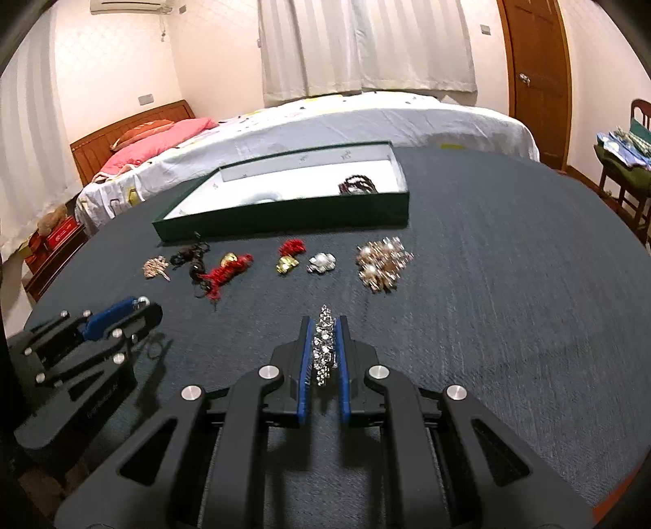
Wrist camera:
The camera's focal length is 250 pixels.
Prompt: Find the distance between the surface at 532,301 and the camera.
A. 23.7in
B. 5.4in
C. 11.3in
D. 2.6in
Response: B

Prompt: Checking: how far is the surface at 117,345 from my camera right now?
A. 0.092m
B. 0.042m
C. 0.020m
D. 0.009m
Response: A

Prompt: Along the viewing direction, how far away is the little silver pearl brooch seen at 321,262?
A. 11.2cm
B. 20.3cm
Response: B

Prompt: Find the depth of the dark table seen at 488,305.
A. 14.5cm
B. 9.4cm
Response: A

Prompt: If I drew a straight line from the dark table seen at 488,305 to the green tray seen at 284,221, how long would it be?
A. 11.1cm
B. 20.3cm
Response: B

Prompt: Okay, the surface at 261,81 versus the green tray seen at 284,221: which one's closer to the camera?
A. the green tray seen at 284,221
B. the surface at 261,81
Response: A

